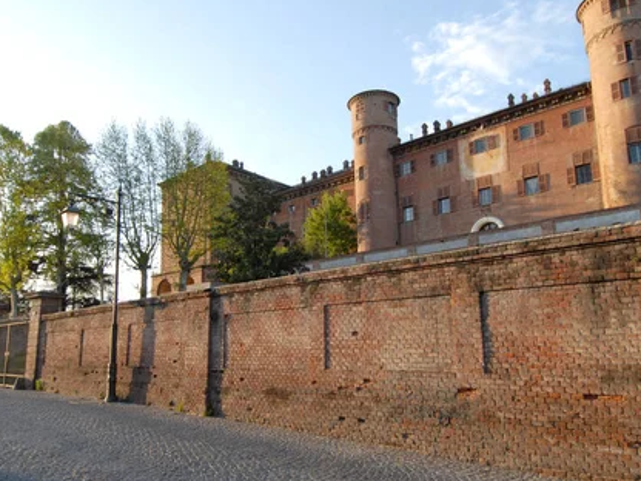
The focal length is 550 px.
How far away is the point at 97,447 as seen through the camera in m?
9.08

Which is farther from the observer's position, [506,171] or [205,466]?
[506,171]

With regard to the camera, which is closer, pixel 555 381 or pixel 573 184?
pixel 555 381

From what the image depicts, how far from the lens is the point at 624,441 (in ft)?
22.2

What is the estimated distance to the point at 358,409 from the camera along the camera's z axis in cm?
977

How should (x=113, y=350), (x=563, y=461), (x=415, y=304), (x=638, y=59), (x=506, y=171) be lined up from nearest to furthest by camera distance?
(x=563, y=461) → (x=415, y=304) → (x=113, y=350) → (x=638, y=59) → (x=506, y=171)

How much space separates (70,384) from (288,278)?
11238 millimetres

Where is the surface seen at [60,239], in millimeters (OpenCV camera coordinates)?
(-14810, -43, 31380)

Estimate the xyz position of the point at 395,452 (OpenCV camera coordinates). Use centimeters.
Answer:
(120, 341, 882)

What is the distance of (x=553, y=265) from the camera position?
25.2 feet

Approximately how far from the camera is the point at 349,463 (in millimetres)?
8140

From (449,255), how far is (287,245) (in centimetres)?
1686

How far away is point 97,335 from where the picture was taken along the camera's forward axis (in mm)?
17611

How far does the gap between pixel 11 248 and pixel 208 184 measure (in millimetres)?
11332

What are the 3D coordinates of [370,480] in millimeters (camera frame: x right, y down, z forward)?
(658, 3142, 7192)

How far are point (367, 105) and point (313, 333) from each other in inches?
1232

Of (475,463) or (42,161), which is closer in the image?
(475,463)

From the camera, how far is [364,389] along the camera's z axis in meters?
9.75

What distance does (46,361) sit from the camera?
65.9ft

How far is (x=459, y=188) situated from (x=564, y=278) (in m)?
30.4

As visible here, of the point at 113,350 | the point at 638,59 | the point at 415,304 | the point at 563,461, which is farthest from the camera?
the point at 638,59

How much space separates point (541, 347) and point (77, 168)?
30.7 m

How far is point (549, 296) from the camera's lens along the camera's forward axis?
768cm
